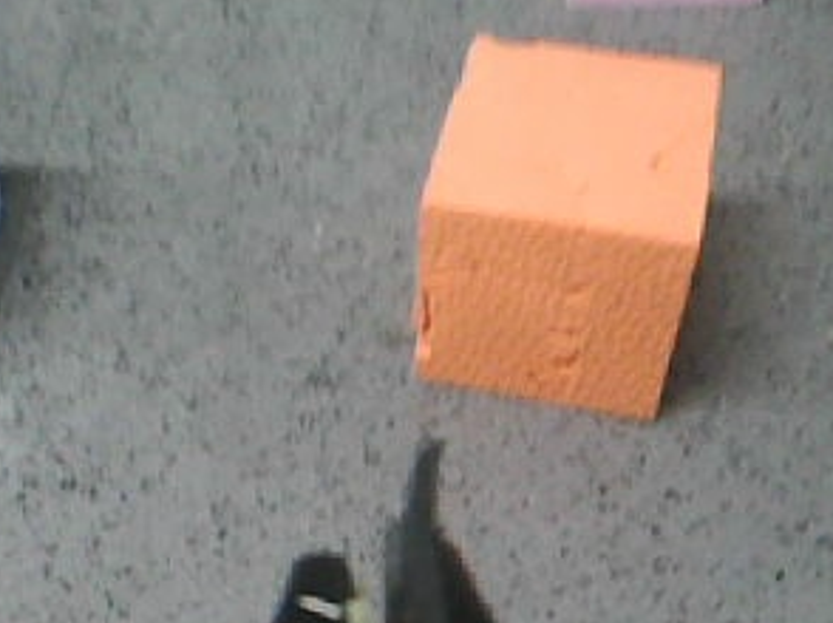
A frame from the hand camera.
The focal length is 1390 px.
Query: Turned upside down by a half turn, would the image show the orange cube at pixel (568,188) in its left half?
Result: yes
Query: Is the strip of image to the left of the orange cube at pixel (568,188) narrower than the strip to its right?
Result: no
